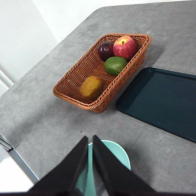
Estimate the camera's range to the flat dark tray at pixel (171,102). About 17.0 inches.
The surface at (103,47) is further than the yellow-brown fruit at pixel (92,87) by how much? About 3.2 inches.
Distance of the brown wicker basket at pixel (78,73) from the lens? About 23.4 inches.
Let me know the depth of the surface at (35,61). About 60.7 inches.
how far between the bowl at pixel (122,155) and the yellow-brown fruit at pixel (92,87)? About 8.4 inches.
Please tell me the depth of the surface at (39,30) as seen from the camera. About 58.0 inches.
